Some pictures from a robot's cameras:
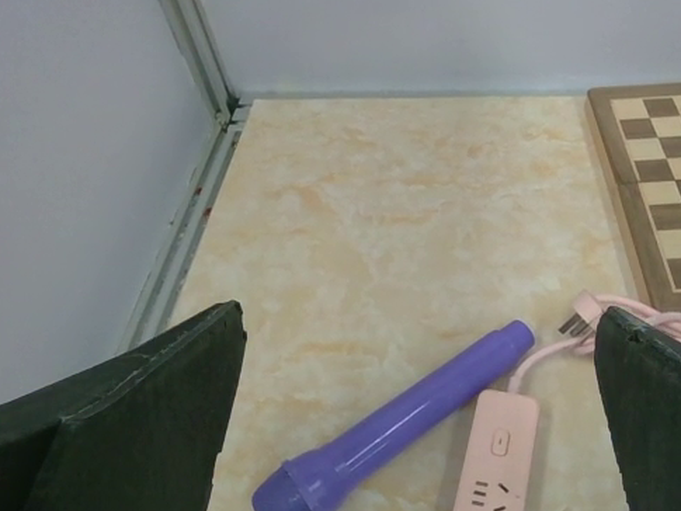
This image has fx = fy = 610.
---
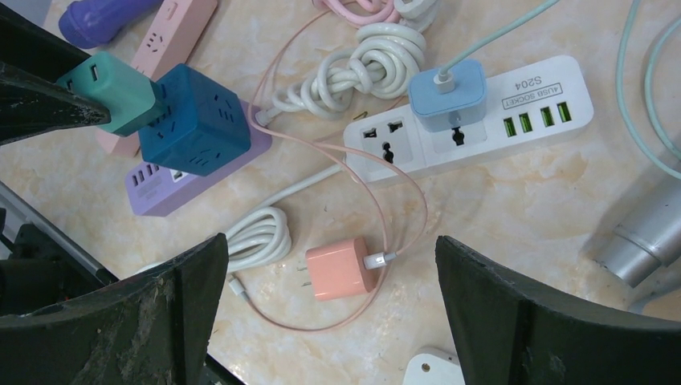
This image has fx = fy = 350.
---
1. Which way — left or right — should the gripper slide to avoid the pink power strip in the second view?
right
